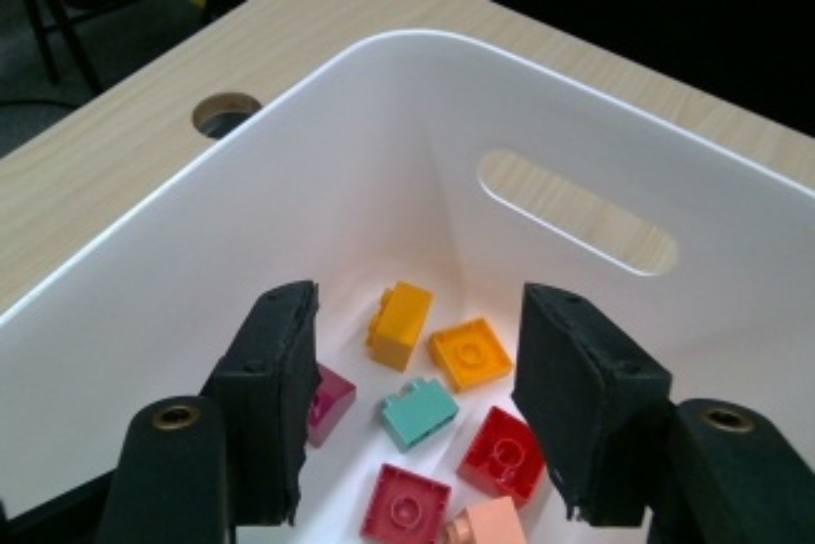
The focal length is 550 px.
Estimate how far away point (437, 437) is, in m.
0.262
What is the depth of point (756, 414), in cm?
6.9
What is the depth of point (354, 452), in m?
0.256
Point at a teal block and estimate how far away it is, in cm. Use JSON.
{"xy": [420, 409], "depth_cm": 25.4}
